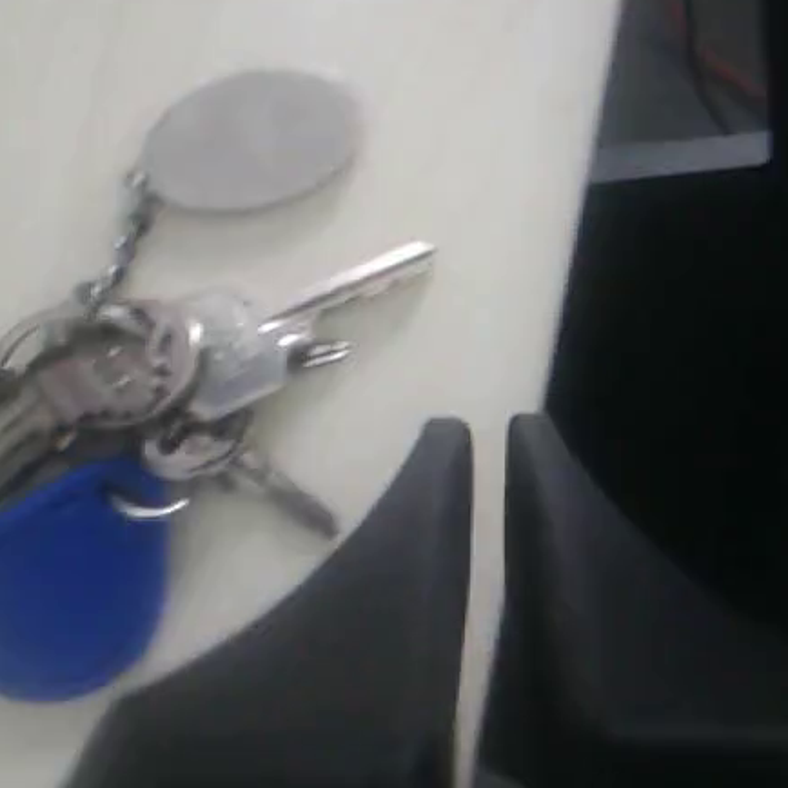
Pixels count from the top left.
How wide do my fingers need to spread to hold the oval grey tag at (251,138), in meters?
Looks like 0.025 meters.
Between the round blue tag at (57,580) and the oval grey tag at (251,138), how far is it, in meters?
0.077 meters or so.
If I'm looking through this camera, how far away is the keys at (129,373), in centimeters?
It's about 14.2 centimeters away.
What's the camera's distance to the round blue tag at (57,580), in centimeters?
The camera is 13.6 centimeters from the round blue tag at (57,580).
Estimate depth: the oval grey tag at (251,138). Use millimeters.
The oval grey tag at (251,138) sits about 155 millimeters away.
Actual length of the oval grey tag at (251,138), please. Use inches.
Around 1.4 inches long.
